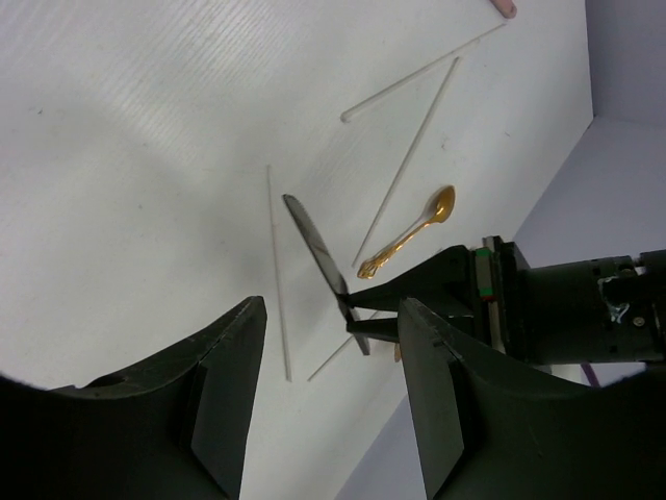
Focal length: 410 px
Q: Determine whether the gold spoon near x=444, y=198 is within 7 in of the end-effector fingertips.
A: no
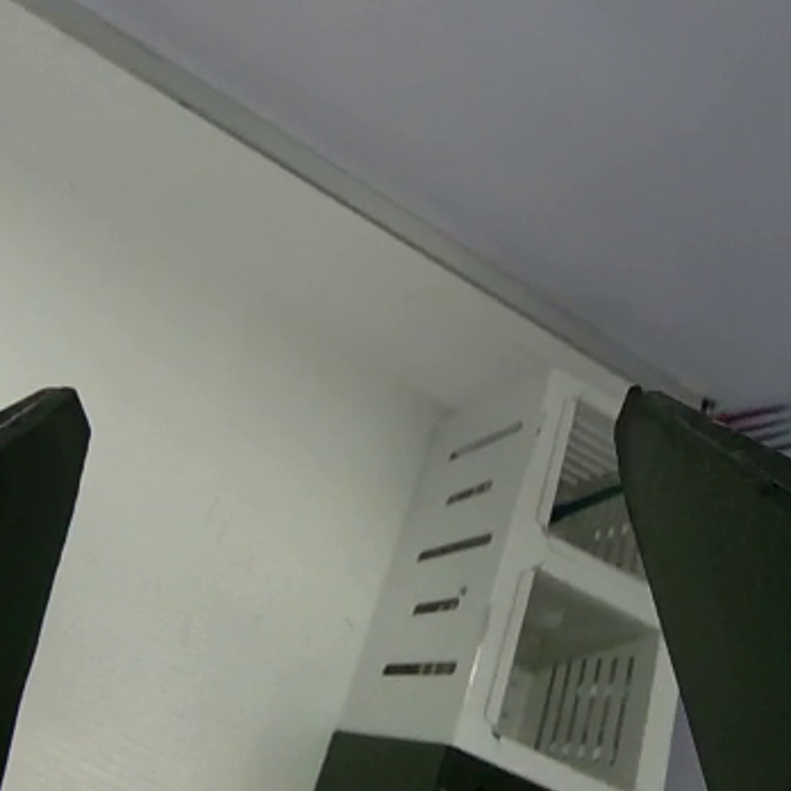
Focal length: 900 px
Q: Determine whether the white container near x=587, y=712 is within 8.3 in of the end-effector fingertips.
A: no
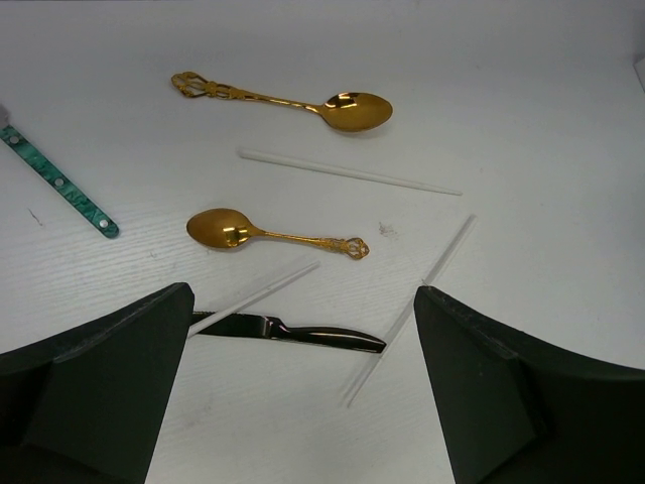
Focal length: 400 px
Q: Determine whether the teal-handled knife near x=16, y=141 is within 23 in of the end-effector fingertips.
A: yes
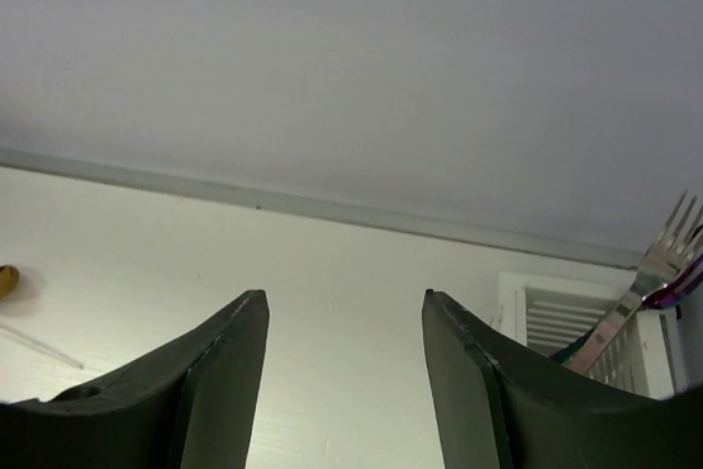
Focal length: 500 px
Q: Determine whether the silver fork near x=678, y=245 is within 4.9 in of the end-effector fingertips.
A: no
